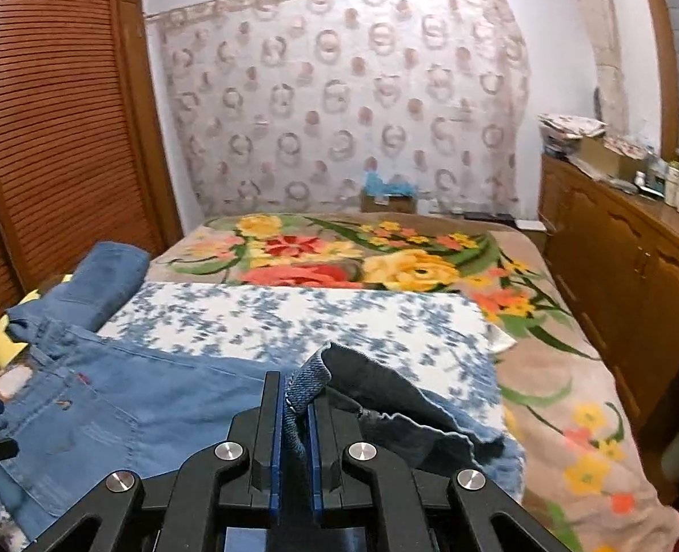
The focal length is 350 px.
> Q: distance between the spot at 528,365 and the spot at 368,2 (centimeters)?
About 195.6 cm apart.
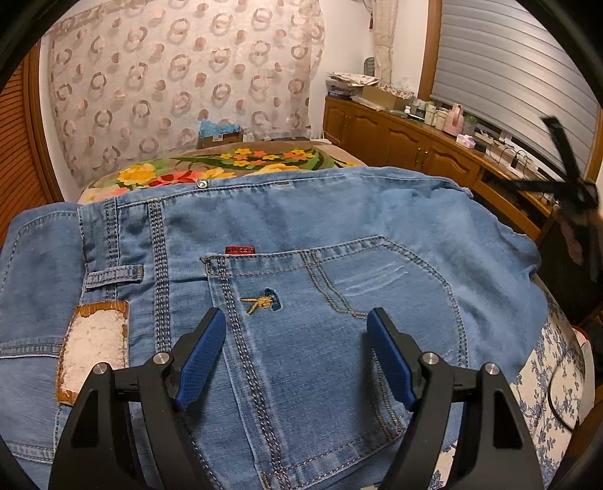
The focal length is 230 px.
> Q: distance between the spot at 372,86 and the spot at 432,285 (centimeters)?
About 182.0 cm apart.
